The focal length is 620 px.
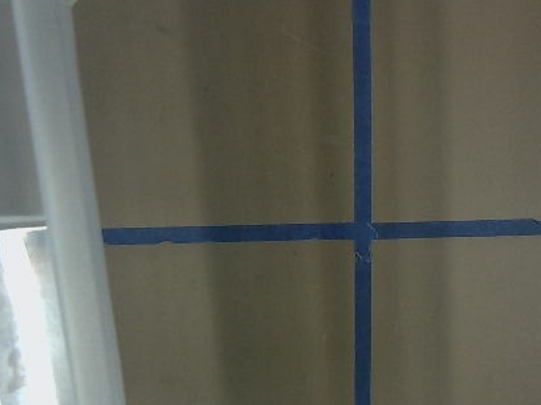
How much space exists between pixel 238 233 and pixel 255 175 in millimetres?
36

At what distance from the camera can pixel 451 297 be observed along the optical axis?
36.2 centimetres

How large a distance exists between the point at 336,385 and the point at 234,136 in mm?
164

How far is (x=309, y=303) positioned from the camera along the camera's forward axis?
0.366 m

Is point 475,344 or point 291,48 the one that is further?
point 475,344

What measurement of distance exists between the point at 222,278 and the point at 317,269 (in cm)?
5.7

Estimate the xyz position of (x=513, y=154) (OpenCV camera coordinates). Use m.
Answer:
(0.140, -0.028, 0.348)

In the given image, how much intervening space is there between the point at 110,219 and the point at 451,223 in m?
0.197

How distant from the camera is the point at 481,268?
35.9 cm

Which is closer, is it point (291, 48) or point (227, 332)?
point (291, 48)

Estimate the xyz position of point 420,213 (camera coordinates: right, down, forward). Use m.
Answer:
(0.088, 0.006, 0.355)

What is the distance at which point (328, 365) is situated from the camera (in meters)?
0.372

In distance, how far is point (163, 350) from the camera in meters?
0.374

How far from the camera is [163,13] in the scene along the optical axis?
1.126 ft

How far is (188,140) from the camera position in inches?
13.91

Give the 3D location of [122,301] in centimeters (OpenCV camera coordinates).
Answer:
(-8.7, 5.9, 37.0)

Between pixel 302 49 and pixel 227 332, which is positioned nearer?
pixel 302 49

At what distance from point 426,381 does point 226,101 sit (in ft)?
0.682

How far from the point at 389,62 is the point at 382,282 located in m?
0.127

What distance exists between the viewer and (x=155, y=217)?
0.361 m

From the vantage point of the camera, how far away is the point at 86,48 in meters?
0.347
